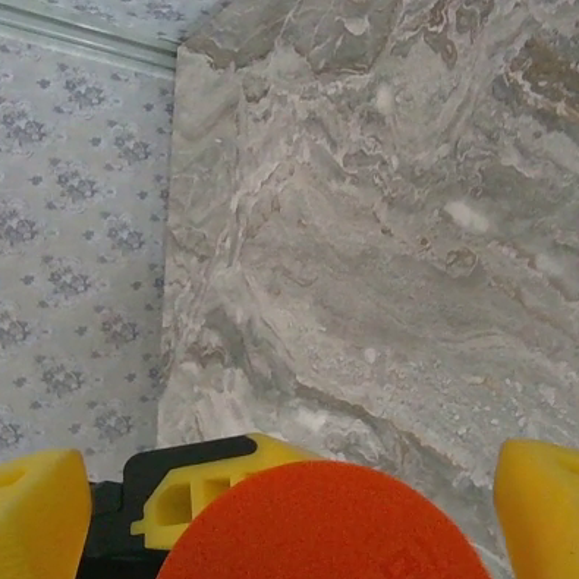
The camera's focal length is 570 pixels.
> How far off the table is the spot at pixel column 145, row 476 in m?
0.201 m
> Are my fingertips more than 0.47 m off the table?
no
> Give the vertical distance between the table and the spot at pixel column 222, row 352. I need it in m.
0.000 m
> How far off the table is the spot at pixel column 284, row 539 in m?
0.214 m
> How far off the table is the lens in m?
0.262 m
